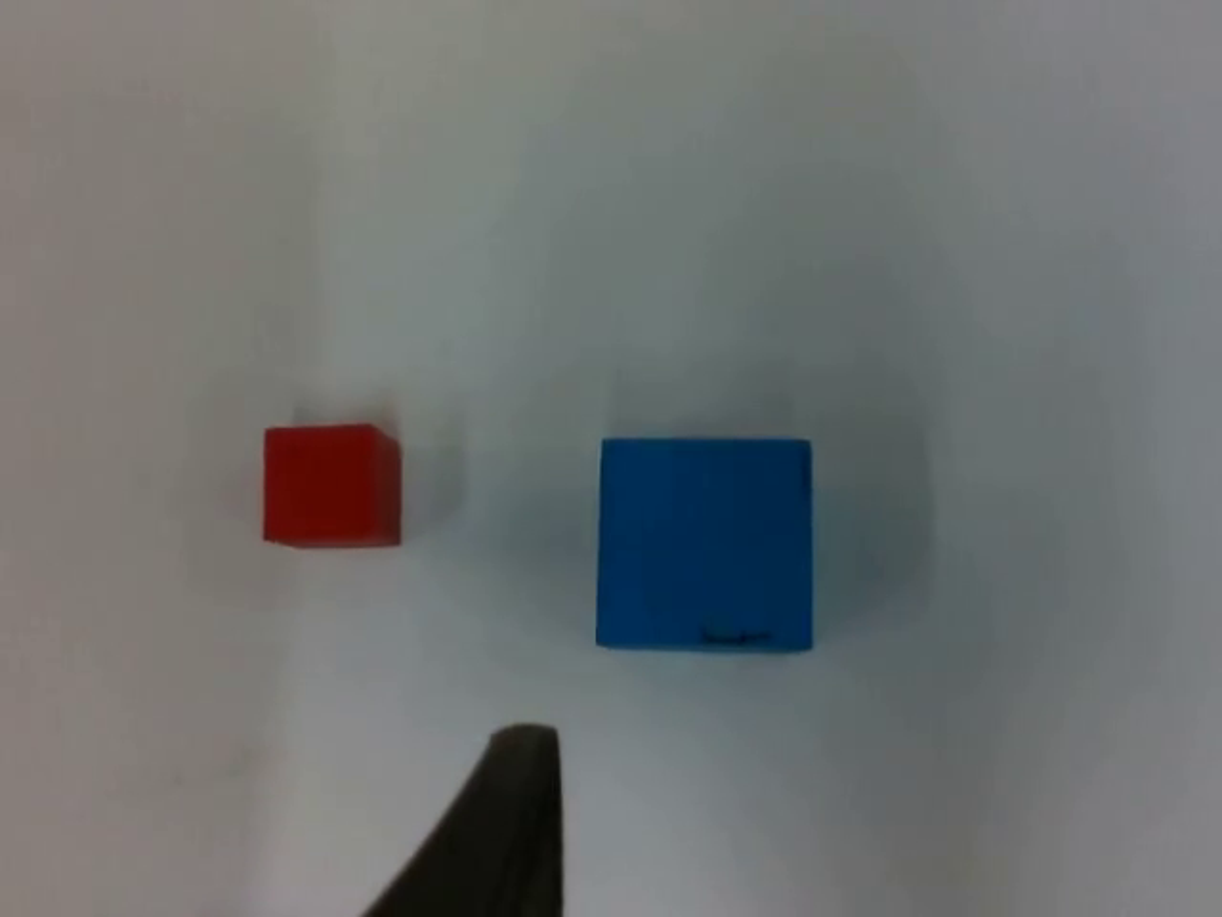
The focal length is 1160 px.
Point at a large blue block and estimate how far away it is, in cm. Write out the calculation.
Location: (705, 545)
Edge pixels: (598, 545), (812, 545)
Span in pixels = 812 − 598 = 214 px
True span ≈ 4.9 cm
Depth = focal length × true span / span in pixels = 1160 × 4.9 / 214 = 26.6 cm
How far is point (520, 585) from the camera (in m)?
0.320
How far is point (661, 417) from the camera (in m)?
0.326
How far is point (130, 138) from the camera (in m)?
0.352
